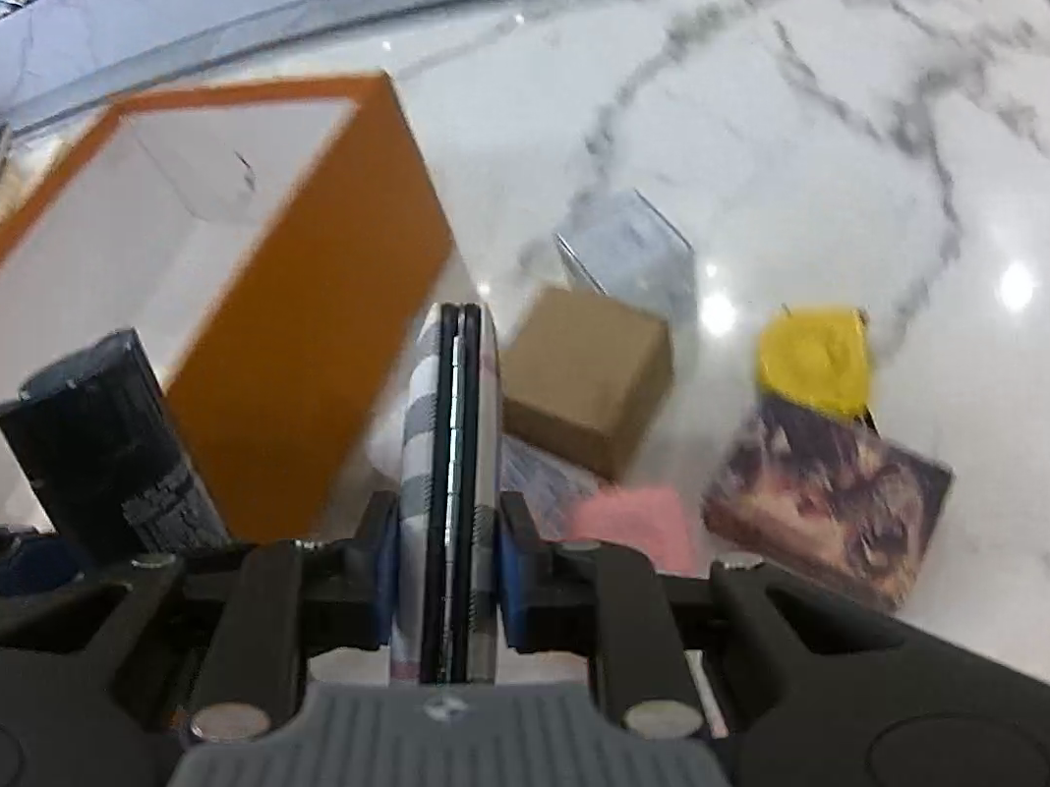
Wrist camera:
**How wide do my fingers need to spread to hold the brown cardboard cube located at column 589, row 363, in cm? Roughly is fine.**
Around 6 cm, I'd say.

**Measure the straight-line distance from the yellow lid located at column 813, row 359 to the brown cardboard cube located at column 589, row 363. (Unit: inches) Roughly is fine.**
Somewhere around 4 in.

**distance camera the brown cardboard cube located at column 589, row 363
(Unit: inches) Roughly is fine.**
The depth is 11 in.

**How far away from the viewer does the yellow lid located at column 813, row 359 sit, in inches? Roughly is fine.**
About 11 in from the camera.

